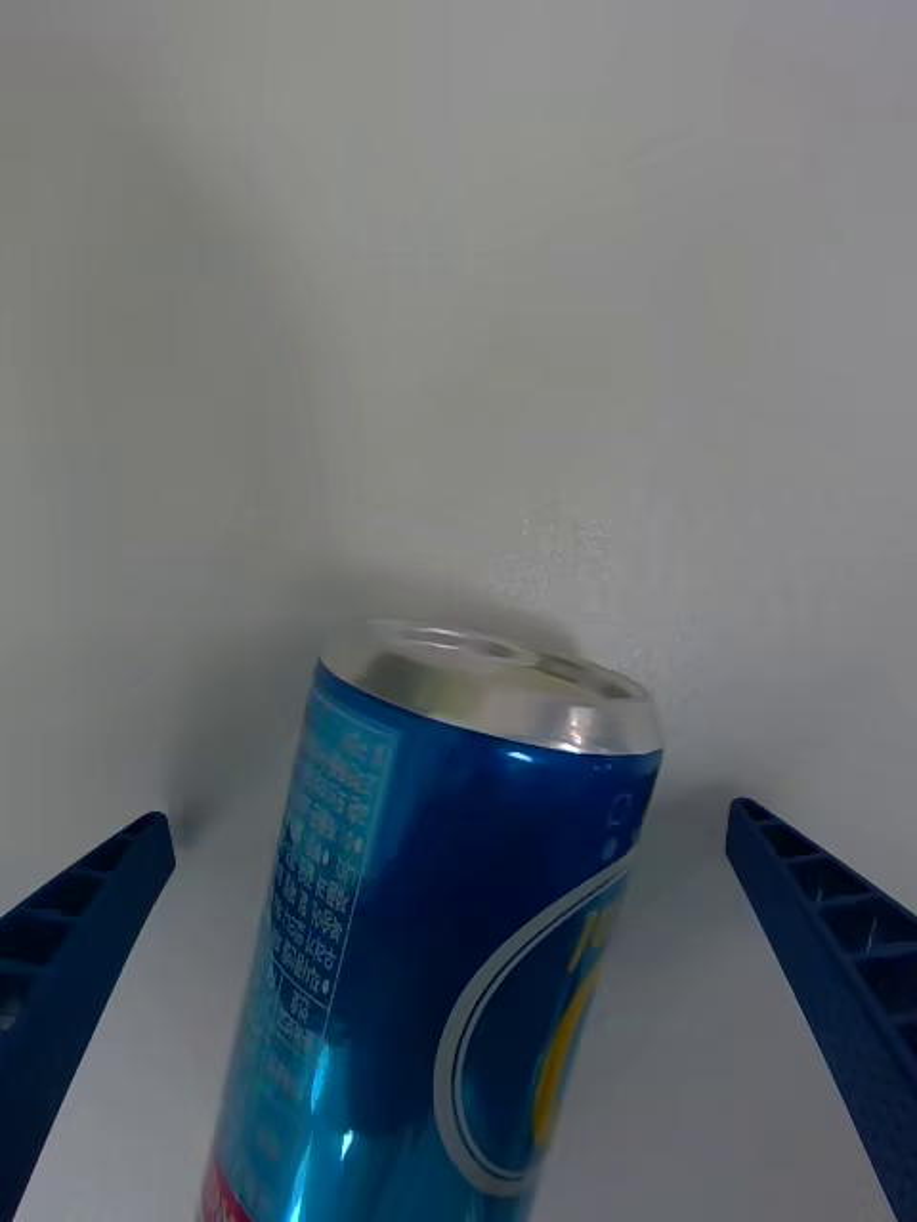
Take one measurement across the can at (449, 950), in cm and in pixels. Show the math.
Physical size: about 4.8 cm
Endpoints: (264, 910), (598, 982)
Size in the image = sqrt((598 - 264)^2 + (982 - 910)^2) = 342 px
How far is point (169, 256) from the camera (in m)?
0.133
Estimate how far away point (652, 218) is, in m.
0.133
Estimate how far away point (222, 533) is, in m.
0.137
